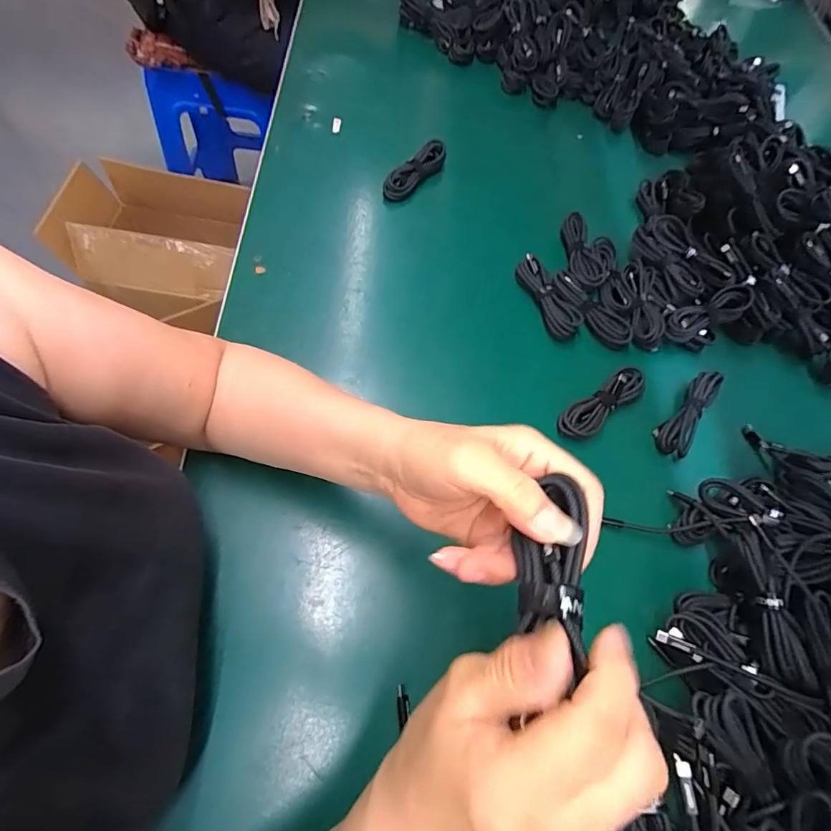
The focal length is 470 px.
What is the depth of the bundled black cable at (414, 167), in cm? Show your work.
Opposite edges: (383, 198), (445, 147)
Actual size ≈ 10.1 cm
Apparent size = sqrt((445 - 383)^2 + (198 - 147)^2) = 80 px
Depth = focal length * actual size / apparent size = 470 * 10.1 / 80 = 59.3 cm
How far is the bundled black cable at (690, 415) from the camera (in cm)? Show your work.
Opposite edges: (706, 371), (663, 455)
Actual size ≈ 9.6 cm
Apparent size = sqrt((706 - 663)^2 + (455 - 371)^2) = 94 px
Depth = focal length * actual size / apparent size = 470 * 9.6 / 94 = 48.0 cm
